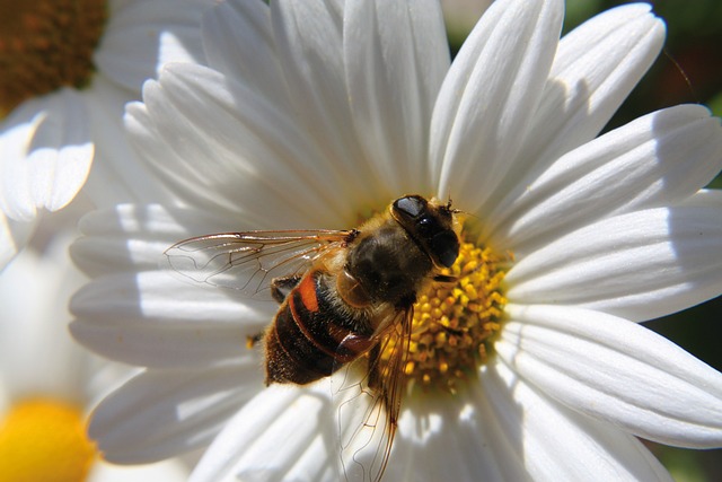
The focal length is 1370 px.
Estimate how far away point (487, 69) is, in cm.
7.0
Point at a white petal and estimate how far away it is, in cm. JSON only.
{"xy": [231, 150], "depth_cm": 7.6}
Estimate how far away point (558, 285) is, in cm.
7.2
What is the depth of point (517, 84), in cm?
7.0
